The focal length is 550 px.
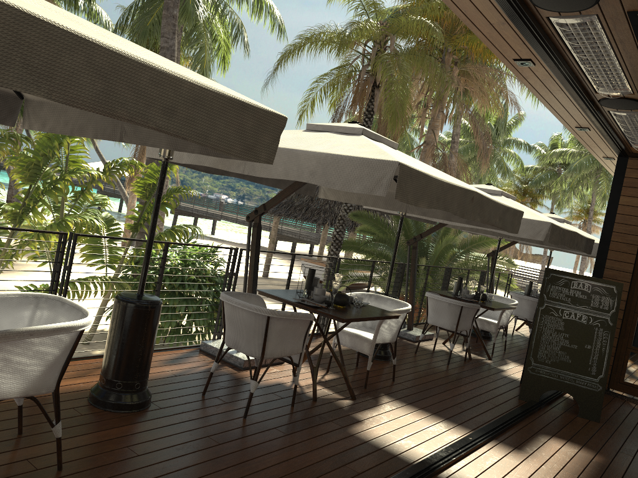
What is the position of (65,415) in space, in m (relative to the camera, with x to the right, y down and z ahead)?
(-1.53, 1.13, 3.33)

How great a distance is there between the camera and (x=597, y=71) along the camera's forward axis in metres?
4.28

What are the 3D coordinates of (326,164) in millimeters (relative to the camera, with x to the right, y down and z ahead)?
(44, -395, 3416)

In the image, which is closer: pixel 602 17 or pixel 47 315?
pixel 47 315

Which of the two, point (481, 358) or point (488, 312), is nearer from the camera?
point (481, 358)

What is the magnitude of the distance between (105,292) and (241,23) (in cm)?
1689

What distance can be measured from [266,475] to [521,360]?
5.71 metres

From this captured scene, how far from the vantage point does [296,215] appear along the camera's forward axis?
23.5 meters

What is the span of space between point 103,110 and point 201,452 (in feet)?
7.42

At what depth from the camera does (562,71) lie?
4.30 metres

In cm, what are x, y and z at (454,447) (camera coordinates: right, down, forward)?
(97, 158, 396)

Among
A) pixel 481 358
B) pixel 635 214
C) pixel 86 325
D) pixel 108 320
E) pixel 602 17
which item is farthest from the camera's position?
pixel 108 320

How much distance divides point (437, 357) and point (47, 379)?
521 cm

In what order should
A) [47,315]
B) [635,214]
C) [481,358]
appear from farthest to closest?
[481,358] → [635,214] → [47,315]

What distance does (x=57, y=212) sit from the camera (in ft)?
34.4

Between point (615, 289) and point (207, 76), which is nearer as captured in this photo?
point (615, 289)

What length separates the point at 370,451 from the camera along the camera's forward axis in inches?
145

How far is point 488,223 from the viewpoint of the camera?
4.37m

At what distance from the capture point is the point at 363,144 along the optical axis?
3855 mm

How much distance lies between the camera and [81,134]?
326 centimetres

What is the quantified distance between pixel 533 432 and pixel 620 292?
1943 mm

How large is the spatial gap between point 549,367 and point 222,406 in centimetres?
356

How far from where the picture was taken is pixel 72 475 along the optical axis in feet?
8.88
